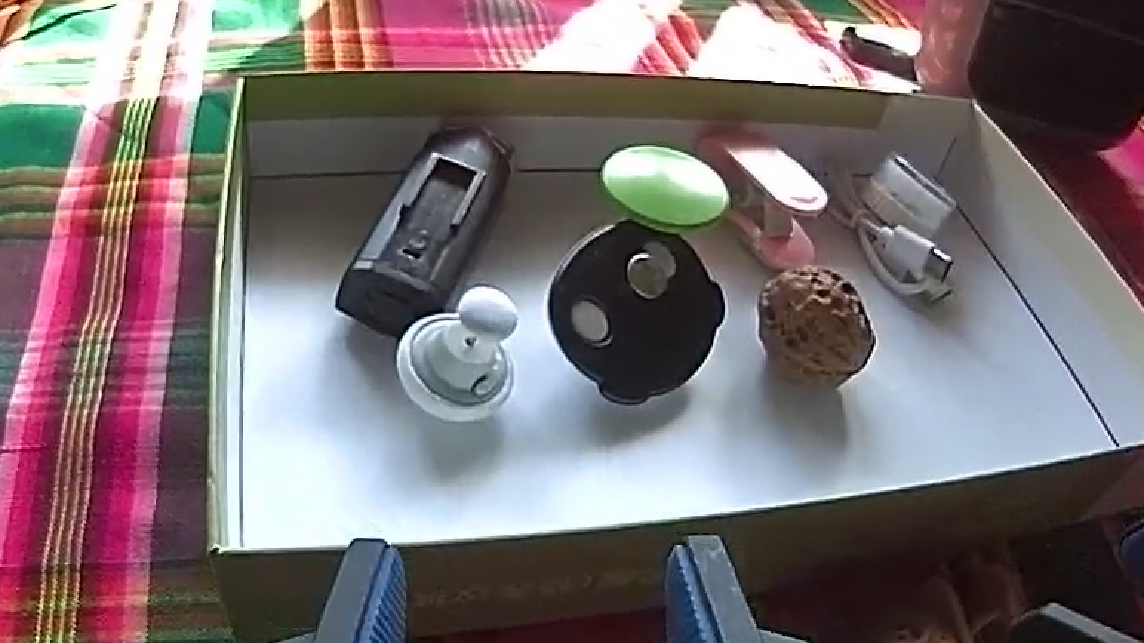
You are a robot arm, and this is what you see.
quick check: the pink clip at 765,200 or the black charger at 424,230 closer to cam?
black charger
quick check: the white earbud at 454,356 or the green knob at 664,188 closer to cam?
white earbud
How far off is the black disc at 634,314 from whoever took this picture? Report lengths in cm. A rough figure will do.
21
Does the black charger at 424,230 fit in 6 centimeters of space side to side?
yes
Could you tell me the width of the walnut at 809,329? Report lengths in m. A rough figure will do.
0.03
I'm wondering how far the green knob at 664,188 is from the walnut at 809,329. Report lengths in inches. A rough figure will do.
2
